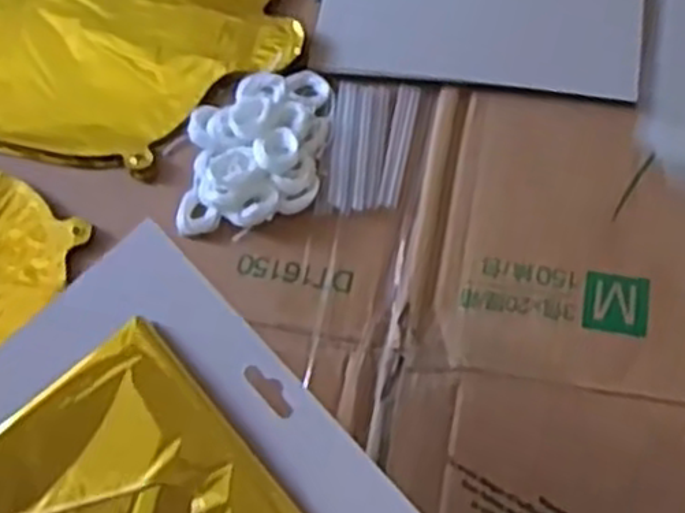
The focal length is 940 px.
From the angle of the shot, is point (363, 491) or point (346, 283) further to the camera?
point (346, 283)

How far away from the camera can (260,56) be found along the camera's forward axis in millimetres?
559

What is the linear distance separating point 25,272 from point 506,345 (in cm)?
26.5

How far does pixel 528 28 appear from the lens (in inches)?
22.06

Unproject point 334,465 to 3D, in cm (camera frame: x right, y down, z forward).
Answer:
(-0.3, 8.5, 37.9)

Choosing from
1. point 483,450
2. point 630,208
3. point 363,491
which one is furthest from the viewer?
point 630,208

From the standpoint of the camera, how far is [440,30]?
1.860 feet

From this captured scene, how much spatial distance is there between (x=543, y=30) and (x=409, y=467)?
27.2cm

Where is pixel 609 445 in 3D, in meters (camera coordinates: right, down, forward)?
(0.133, 0.094, 0.458)

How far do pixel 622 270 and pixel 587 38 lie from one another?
0.147 meters

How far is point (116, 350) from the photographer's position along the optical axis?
0.402 m

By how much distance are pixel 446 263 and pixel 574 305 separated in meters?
0.072

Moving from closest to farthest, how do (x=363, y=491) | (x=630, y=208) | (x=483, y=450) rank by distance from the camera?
(x=363, y=491) → (x=483, y=450) → (x=630, y=208)

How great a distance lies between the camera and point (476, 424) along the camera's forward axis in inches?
18.38

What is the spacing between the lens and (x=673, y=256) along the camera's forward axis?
0.496m

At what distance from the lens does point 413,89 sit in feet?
1.816

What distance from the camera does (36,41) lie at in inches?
23.08

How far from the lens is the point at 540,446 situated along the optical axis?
46.1cm

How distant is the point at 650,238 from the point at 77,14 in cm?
37.0

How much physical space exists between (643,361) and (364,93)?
0.220 meters

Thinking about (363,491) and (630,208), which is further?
(630,208)

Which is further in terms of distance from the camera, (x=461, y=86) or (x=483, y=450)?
(x=461, y=86)

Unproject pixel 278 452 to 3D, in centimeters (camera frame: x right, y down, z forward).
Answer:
(-2.6, 8.0, 38.1)
